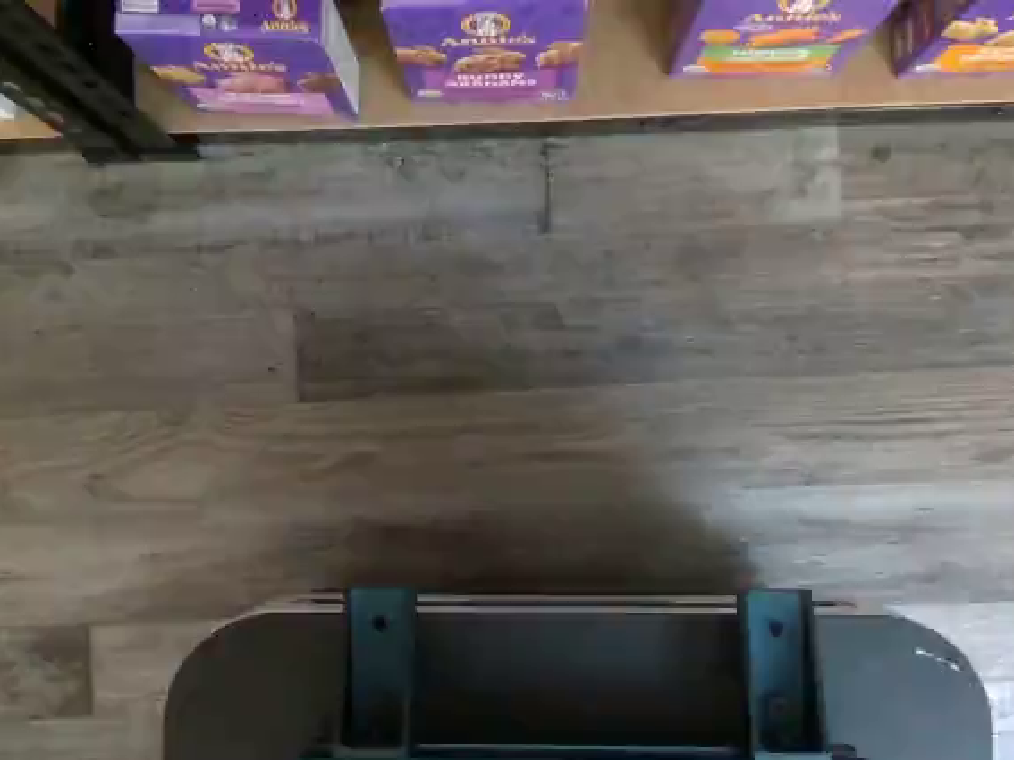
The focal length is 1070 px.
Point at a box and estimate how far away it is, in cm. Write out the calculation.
Position in the image: (460, 49)
Endpoints: (396, 50), (580, 50)
Span in the image = 580 - 396 = 184 px
True span ≈ 13.6 cm
Depth = focal length × true span / span in the image = 1070 × 13.6 / 184 = 79.1 cm
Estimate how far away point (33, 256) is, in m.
1.002
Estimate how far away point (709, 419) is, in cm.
98.0
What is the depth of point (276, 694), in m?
0.659
